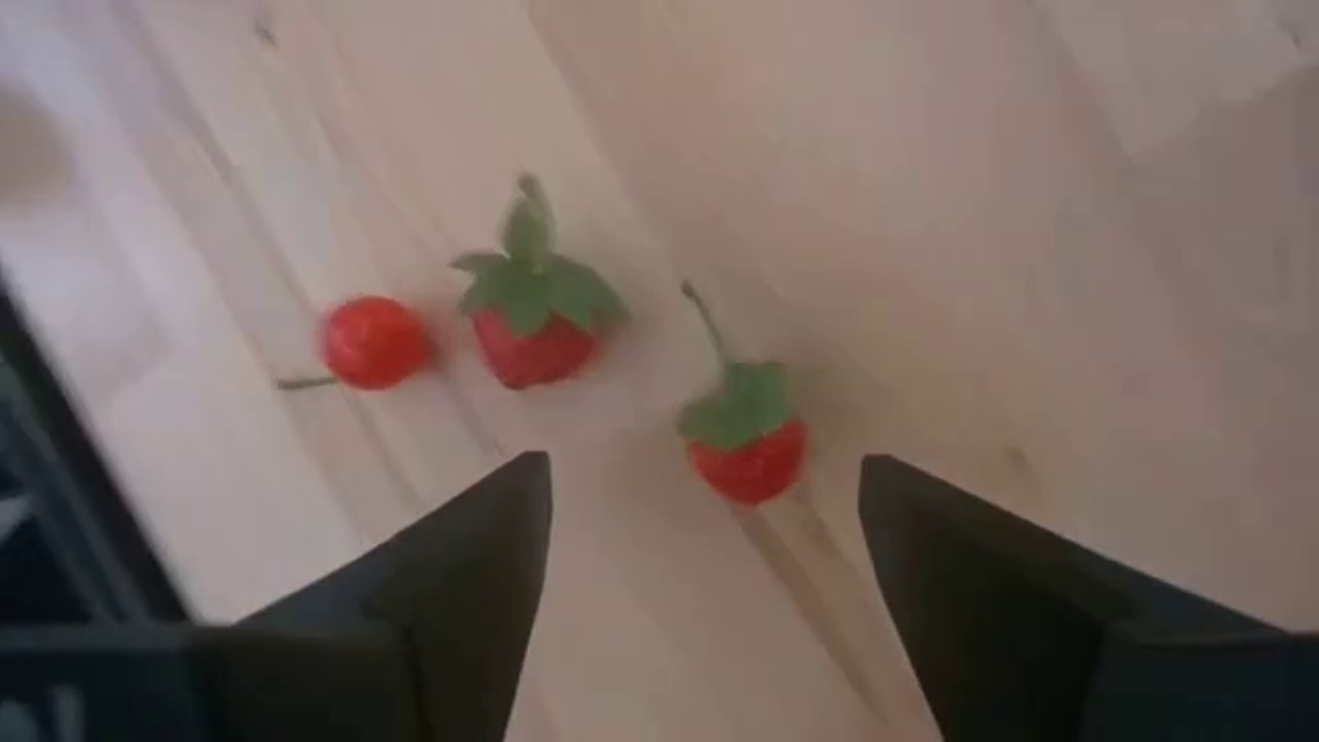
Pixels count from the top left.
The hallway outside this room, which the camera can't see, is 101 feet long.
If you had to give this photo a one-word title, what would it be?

Strawberries

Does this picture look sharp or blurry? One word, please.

Blurry

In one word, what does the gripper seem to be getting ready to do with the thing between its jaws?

Grasping

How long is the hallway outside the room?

The hallway is 101 feet long.

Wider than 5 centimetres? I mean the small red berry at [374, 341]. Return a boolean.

false

